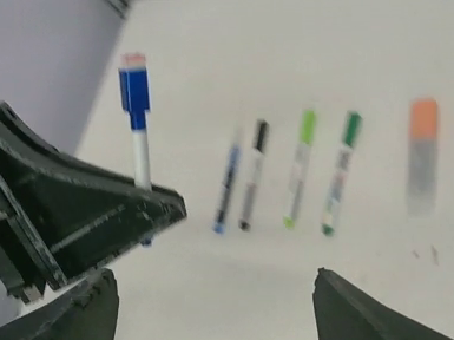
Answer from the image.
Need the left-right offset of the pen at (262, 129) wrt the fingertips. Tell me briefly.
Looks like 5.2 centimeters to the right.
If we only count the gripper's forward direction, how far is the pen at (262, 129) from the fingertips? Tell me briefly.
37.7 centimeters in the pointing direction.
